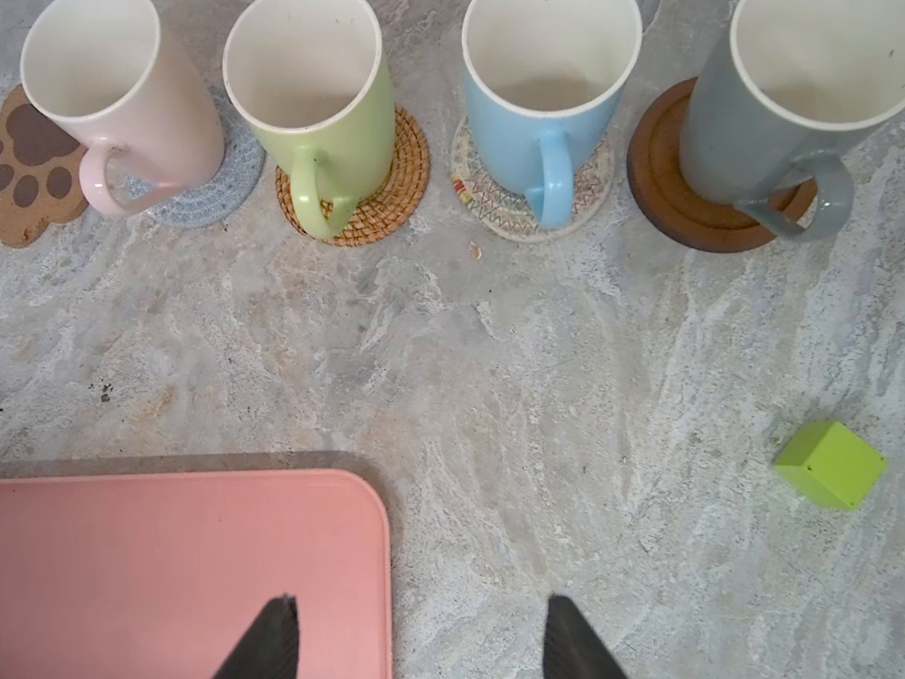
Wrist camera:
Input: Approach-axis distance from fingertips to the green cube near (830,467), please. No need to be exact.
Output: 6 in forward.
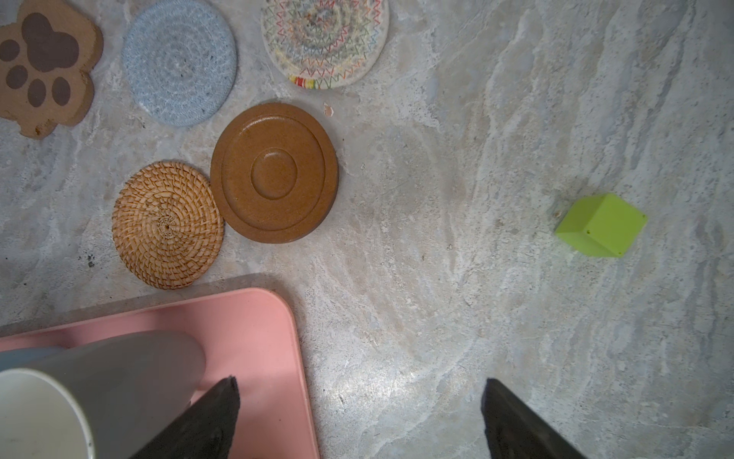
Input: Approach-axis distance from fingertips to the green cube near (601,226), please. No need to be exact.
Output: 4 in forward.
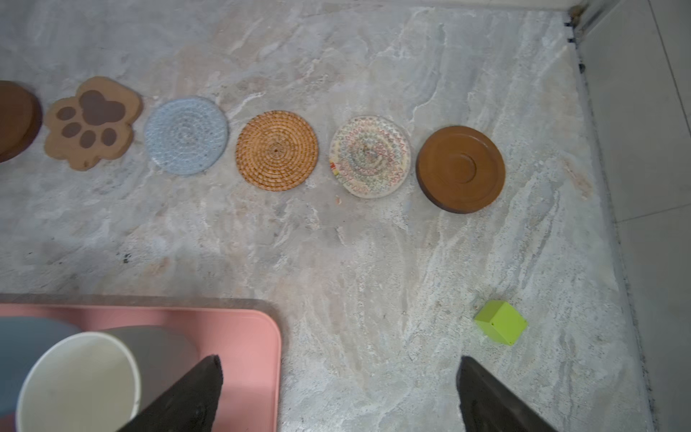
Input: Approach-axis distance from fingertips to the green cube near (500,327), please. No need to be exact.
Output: 5 in forward.
